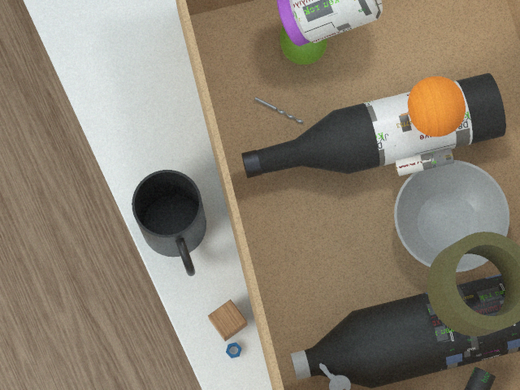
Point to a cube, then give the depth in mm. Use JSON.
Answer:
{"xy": [227, 320], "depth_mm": 1476}

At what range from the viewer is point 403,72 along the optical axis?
5.164ft

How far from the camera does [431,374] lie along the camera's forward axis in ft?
4.883

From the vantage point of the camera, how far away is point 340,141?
1.479 m

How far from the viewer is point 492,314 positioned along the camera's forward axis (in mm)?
1416

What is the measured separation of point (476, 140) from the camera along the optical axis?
1.508 m

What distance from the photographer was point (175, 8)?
62.95 inches

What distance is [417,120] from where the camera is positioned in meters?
1.434

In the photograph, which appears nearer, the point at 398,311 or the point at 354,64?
the point at 398,311

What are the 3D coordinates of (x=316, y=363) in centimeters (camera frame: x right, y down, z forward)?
(6.2, 18.5, 143.3)

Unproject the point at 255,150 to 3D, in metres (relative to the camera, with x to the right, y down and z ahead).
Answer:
(-0.005, -0.051, 1.503)

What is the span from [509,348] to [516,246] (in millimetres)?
125

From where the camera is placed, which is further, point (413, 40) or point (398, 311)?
point (413, 40)

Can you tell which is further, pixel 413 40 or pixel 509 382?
pixel 413 40

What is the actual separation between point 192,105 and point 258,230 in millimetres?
173

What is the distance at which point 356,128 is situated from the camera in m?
1.479

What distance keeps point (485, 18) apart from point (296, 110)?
25.8 cm

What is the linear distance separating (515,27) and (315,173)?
1.000 feet
